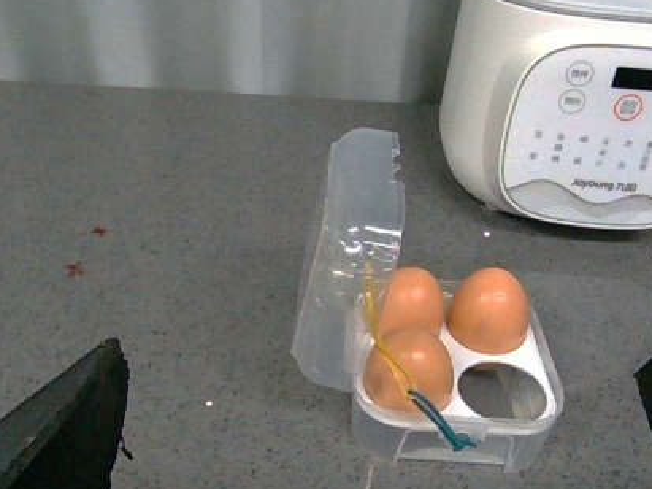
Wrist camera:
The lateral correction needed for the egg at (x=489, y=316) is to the right.
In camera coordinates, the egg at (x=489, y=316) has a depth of 31.5 cm.
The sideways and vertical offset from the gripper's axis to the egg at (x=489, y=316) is 7.2 cm right and 12.5 cm down.
